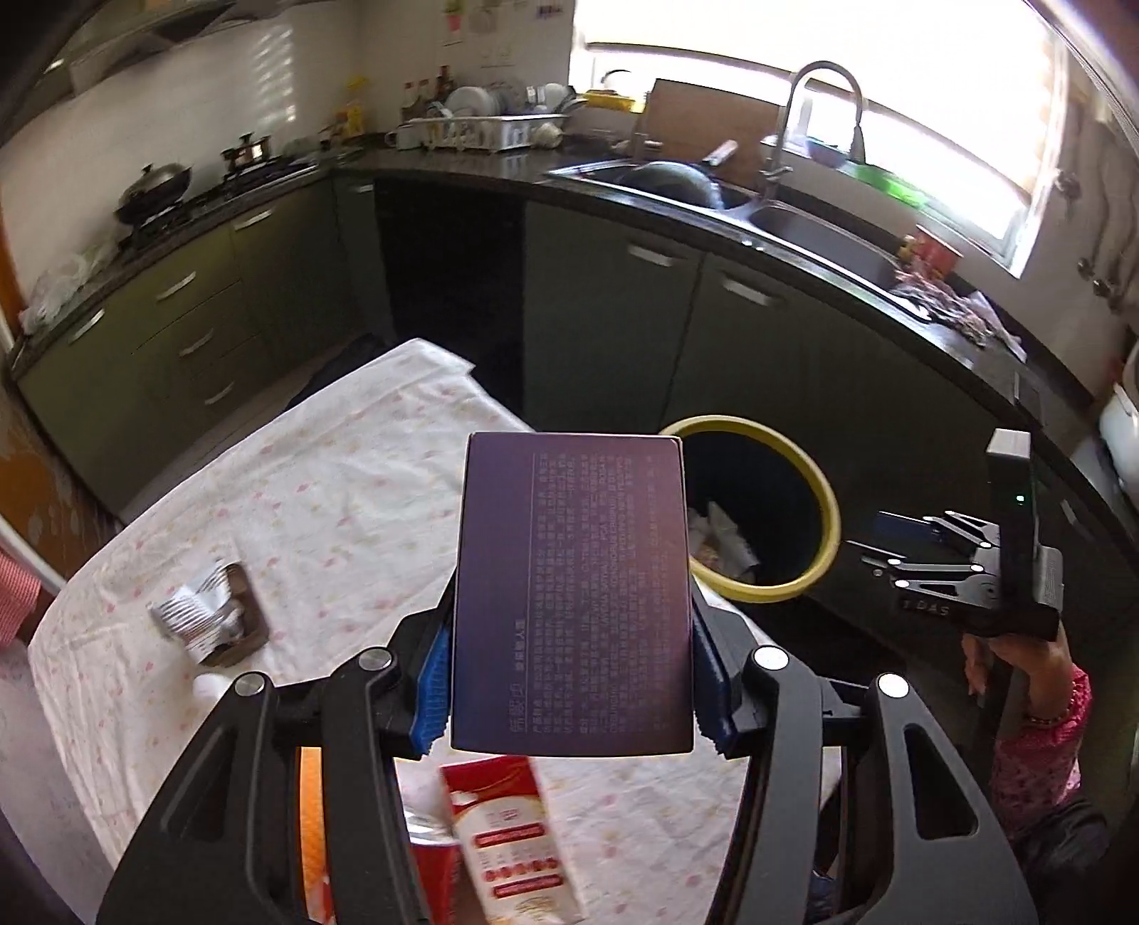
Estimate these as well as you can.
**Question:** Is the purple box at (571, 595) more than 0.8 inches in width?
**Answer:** Yes

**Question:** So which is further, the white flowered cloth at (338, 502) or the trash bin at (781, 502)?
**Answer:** The trash bin

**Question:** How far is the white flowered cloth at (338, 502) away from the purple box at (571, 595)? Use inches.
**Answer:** 12.2 inches

